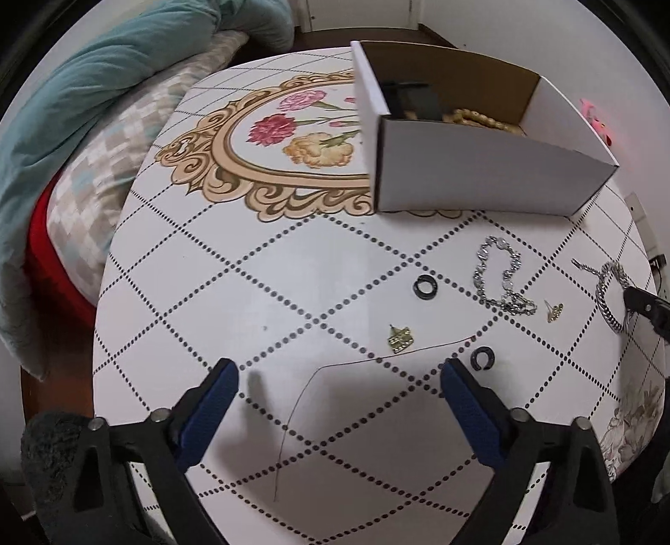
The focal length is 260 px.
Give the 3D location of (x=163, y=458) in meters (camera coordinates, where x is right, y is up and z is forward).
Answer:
(-0.044, -0.046, 0.042)

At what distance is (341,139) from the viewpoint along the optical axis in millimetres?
186

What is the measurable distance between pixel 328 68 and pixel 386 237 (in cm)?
24.7

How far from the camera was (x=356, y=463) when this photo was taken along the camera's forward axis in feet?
0.346

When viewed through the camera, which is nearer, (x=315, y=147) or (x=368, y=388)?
(x=368, y=388)

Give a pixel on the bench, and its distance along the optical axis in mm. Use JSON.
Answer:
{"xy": [272, 273], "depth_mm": 147}

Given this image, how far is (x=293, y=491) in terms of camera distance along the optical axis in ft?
0.330

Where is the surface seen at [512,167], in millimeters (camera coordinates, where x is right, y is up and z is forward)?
(98, 60, 111)

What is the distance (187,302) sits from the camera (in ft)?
0.476

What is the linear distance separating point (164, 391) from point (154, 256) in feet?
0.321

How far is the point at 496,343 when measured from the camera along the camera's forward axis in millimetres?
122

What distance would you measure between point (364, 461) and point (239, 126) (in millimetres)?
277

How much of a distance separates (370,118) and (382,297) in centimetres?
9.4

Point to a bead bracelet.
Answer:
[483,118]

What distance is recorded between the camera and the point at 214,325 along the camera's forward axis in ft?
0.454

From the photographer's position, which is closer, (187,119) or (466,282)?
(466,282)

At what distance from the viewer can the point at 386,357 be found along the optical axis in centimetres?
12.6

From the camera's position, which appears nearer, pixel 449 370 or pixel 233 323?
pixel 449 370

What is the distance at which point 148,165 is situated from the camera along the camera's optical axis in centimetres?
20.5
